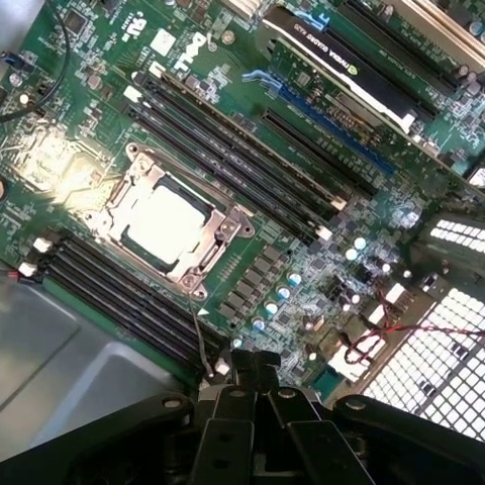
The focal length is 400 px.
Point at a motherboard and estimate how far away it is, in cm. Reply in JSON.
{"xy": [232, 169], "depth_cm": 26.0}
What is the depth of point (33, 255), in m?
0.262
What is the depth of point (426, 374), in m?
0.214
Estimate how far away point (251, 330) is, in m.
0.287
